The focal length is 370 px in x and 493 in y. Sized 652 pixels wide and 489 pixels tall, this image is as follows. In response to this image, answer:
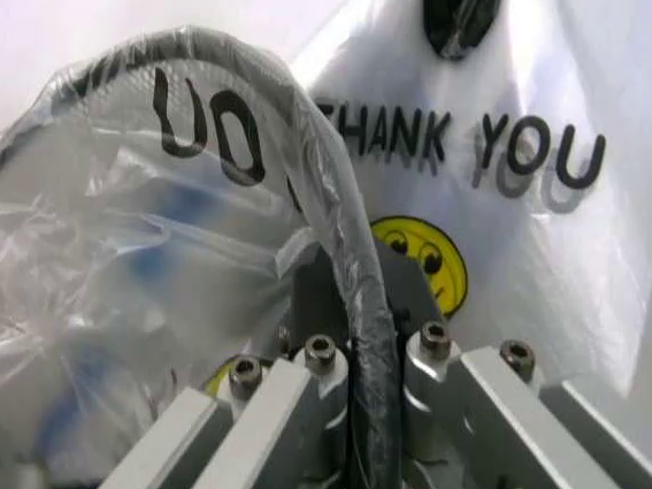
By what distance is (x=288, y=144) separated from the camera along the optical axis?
0.127 meters

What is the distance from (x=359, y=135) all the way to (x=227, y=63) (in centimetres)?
17.7

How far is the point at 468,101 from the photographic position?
0.293m

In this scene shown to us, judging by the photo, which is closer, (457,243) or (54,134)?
(54,134)

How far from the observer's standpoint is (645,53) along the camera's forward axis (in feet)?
0.929

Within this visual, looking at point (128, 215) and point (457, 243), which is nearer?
point (128, 215)

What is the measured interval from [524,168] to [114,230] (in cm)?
25.0

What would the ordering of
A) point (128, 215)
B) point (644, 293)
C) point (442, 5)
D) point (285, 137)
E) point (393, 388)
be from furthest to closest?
1. point (442, 5)
2. point (644, 293)
3. point (128, 215)
4. point (285, 137)
5. point (393, 388)

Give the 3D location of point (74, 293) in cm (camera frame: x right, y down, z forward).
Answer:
(-11.6, 1.7, 16.5)

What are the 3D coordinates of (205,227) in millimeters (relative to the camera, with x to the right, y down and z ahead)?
(-52, -5, 159)

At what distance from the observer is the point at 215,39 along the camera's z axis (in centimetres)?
13.1

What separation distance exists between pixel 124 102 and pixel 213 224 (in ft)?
0.171

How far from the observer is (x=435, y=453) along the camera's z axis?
0.308 feet

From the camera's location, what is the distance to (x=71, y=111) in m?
0.153

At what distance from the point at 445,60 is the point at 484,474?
28.0 cm

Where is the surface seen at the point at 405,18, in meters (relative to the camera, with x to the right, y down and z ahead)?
(0.062, -0.131, 0.293)

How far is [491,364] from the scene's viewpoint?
0.080 m

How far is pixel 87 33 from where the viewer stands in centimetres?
41.6

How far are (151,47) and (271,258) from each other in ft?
0.256

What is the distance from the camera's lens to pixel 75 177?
0.161m

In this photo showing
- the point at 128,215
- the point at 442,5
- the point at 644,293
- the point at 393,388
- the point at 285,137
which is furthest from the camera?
the point at 442,5

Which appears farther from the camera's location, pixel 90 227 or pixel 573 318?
pixel 573 318

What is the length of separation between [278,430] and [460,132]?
273mm
